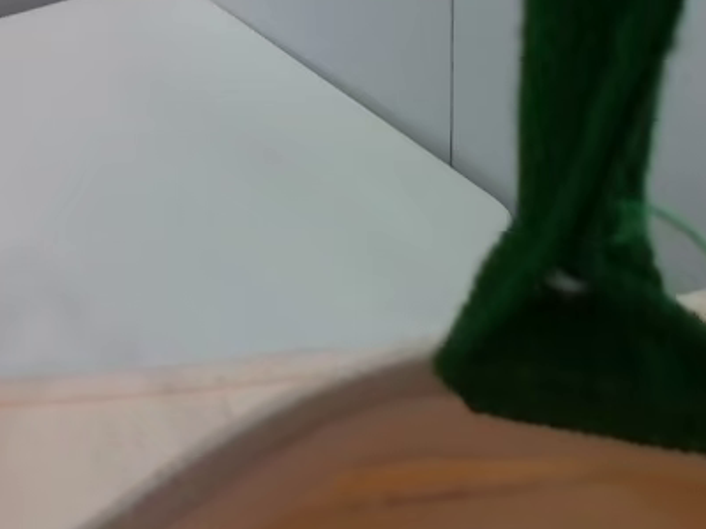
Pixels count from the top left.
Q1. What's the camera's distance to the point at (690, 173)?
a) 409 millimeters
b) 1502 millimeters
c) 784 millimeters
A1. a)

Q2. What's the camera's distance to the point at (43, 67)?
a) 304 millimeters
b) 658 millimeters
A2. b)

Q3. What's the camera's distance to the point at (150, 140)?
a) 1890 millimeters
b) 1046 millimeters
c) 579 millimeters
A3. c)

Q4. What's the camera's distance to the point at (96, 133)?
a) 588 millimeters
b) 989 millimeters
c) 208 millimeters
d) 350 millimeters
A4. a)

